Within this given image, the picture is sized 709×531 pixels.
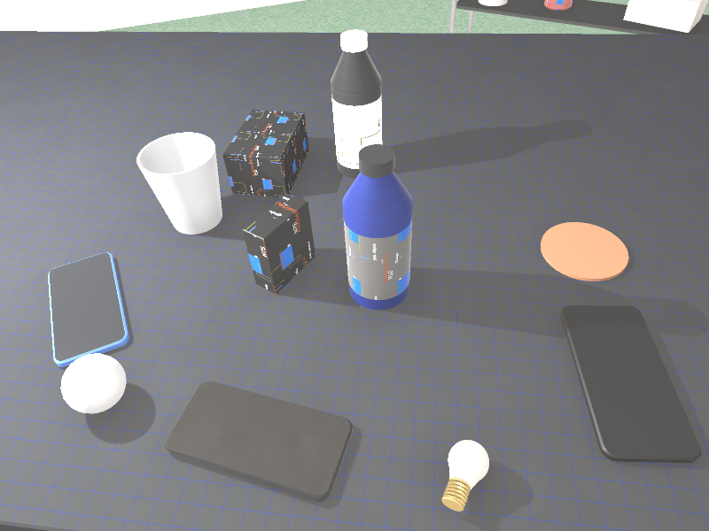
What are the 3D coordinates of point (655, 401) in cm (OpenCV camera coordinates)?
(24.7, 11.2, 43.8)

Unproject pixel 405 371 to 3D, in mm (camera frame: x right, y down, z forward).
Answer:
(46, 95, 479)

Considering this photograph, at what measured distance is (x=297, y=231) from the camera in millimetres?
540

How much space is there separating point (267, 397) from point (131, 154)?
1.543 ft

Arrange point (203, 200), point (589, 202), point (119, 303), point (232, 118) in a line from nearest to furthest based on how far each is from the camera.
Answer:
point (119, 303) < point (203, 200) < point (589, 202) < point (232, 118)

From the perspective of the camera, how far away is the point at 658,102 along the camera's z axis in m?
0.790

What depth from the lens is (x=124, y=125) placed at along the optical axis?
816 mm

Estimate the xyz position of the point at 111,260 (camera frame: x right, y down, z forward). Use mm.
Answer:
(-269, -5, 589)

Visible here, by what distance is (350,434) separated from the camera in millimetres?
431

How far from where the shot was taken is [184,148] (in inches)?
24.40

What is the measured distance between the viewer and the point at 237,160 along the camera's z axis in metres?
0.640

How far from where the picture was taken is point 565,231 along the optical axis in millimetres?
594

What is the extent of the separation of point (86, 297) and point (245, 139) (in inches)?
10.27

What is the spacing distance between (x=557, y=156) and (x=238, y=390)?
50.9cm

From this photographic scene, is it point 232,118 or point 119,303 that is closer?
point 119,303

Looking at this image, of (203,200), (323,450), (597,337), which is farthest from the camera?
(203,200)

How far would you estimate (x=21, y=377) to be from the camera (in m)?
0.494

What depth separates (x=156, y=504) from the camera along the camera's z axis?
0.405 m

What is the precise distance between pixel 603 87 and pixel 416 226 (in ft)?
1.463

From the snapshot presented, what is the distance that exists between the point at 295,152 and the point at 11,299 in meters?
0.359

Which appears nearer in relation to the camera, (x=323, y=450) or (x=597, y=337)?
(x=323, y=450)

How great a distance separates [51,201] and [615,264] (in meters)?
0.679
